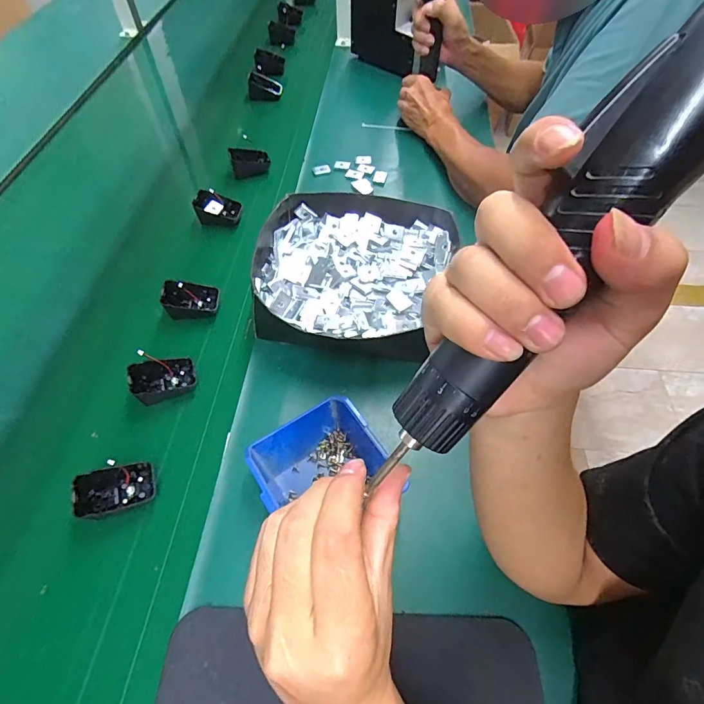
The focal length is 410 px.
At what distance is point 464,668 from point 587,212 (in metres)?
0.37

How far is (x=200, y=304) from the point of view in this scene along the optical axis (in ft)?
1.79

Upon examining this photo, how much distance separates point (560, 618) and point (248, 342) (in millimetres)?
436

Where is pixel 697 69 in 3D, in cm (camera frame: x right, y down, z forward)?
(11.0, -9.0, 13.2)

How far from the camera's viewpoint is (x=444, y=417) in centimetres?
17.5

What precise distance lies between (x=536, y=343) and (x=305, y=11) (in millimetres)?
1352

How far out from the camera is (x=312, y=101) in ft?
3.02

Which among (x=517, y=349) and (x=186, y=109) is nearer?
(x=517, y=349)

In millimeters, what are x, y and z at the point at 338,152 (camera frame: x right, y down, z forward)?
(-25, -355, 736)

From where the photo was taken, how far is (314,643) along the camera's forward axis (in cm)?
15.9

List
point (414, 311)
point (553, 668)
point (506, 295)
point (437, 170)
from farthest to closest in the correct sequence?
point (437, 170) → point (414, 311) → point (553, 668) → point (506, 295)

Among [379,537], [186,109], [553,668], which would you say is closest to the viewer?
[379,537]

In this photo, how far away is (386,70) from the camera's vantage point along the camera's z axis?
924 mm

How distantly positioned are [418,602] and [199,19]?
1.57 meters

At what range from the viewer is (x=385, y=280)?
50.1 cm

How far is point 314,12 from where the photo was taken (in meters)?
1.18

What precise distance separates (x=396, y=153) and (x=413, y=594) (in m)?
0.69

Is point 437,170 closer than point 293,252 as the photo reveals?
No

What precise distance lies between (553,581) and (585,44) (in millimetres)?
590

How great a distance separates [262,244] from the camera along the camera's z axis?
0.54m

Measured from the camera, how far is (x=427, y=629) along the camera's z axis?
1.165 feet

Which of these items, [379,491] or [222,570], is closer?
[379,491]

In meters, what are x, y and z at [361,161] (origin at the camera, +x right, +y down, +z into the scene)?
(0.017, -0.338, 0.731)
